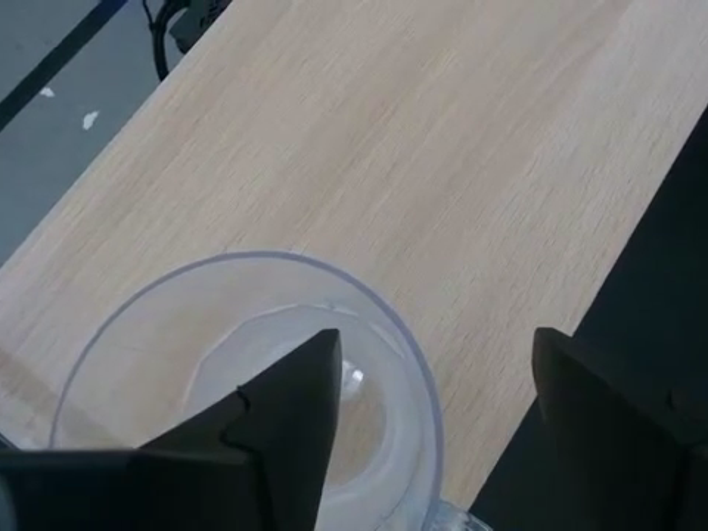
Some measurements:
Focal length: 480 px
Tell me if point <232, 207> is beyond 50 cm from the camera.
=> no
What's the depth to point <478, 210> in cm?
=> 18.3
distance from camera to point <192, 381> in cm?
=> 17.9
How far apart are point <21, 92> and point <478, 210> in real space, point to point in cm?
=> 169.1
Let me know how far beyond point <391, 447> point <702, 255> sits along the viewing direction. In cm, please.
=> 13.8
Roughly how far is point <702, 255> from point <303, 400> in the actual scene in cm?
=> 33.4
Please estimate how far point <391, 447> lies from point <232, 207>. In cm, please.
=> 11.1
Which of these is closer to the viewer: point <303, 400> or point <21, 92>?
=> point <303, 400>
